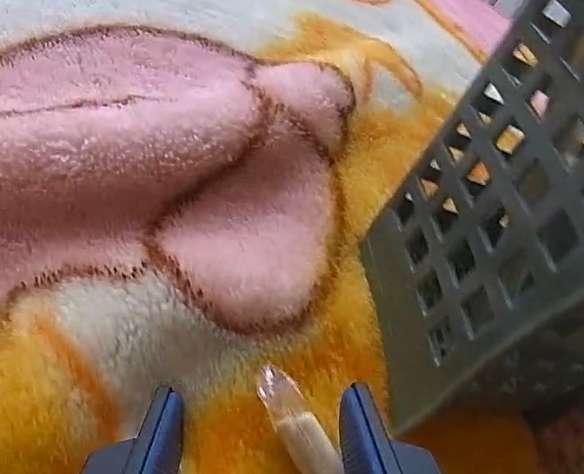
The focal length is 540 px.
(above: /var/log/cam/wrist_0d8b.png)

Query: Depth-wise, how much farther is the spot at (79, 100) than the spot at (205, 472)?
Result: 5.1 cm
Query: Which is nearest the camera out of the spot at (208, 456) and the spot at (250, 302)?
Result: The spot at (208, 456)
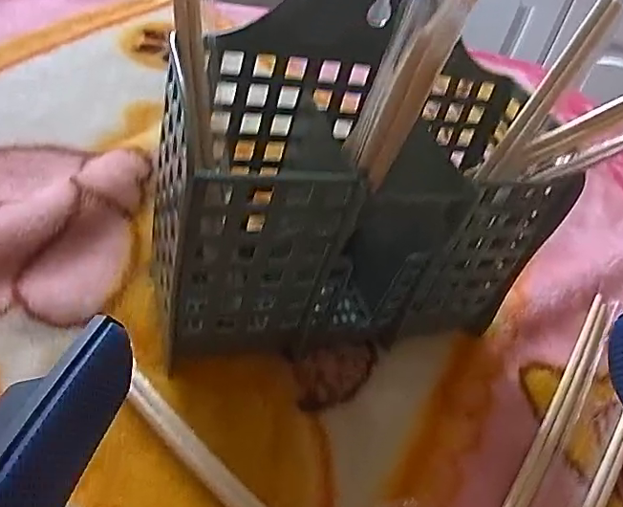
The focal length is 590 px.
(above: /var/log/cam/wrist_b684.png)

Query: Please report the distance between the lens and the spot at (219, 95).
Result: 23.9 cm
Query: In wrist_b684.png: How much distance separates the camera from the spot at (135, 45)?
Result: 44.6 cm
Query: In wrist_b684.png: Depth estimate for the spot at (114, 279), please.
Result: 27.5 cm
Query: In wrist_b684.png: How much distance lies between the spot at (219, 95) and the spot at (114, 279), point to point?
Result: 10.4 cm
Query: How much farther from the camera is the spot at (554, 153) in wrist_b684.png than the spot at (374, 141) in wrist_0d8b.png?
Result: 4.2 cm
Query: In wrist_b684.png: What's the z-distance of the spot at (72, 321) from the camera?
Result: 25.0 cm
